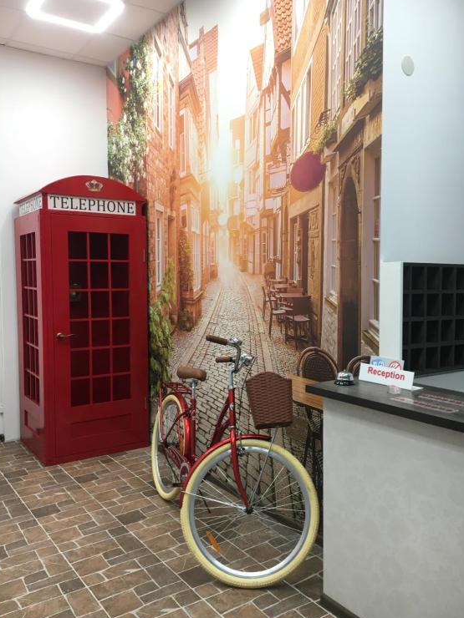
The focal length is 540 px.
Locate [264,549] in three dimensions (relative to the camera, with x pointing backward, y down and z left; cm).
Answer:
(-289, 129, -17)

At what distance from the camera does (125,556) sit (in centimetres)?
285

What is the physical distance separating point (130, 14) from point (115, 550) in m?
3.75

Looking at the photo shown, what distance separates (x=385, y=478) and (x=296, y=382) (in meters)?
1.02

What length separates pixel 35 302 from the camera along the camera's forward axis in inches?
171

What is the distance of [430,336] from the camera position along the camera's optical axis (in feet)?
8.54

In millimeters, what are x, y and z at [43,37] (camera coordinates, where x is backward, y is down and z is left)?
(-4461, -2256, 1559)

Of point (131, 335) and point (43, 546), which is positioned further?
point (131, 335)

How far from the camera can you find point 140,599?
8.12 ft

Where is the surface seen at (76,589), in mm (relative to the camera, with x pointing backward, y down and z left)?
(-2561, 1330, 737)

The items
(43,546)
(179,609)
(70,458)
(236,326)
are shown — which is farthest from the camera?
(70,458)

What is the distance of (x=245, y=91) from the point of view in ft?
11.2

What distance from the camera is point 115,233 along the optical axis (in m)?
4.37

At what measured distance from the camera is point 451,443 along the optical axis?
1.85 metres

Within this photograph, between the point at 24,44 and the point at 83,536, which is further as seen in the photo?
the point at 24,44

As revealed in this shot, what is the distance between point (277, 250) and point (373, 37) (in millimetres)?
1223

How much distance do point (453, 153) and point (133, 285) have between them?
105 inches

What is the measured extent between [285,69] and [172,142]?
1.39 metres

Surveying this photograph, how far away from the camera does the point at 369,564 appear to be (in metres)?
2.16

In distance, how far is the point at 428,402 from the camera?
79.9 inches

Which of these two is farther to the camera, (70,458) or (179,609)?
(70,458)

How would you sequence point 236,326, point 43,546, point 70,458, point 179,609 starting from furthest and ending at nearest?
point 70,458, point 236,326, point 43,546, point 179,609

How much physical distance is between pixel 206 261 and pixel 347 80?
1648 millimetres
